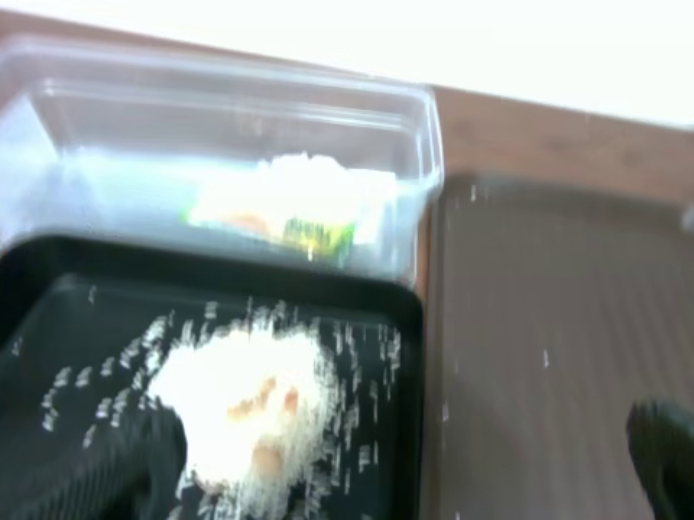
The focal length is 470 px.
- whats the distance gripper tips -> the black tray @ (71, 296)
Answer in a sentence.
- From the fingertips, the distance to the black tray @ (71, 296) comes to 0.322 metres.
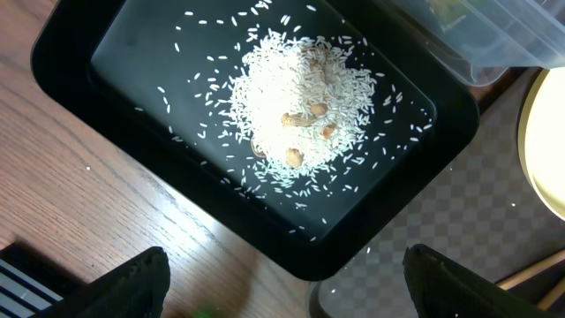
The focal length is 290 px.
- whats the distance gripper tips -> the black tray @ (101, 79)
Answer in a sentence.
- From the fingertips, the distance to the black tray comes to 0.225 metres.
